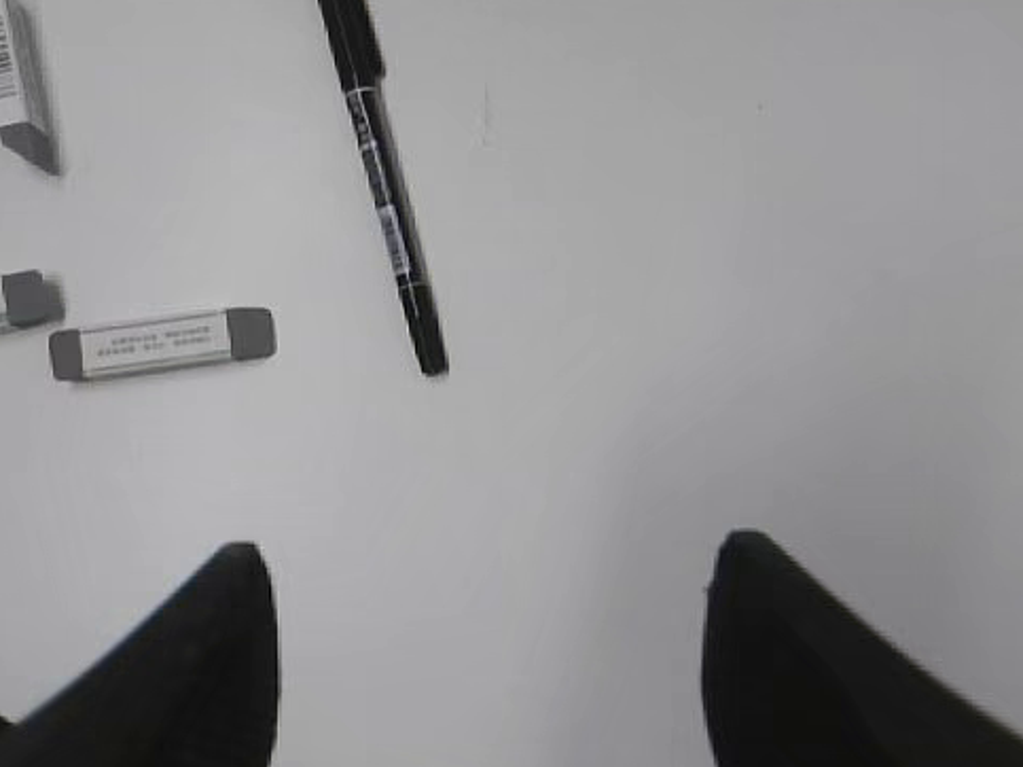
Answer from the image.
Teleop here, how wide is the eraser @ x=240, y=333 so I can set the jaws, in mm?

15 mm

Distance of the eraser @ x=240, y=333 from the lens, in mm?

314 mm

The eraser @ x=240, y=333 length, in mm?

65 mm

What's the length of the vector from the black pen @ x=354, y=45 to the eraser @ x=240, y=333, in mm?

95 mm

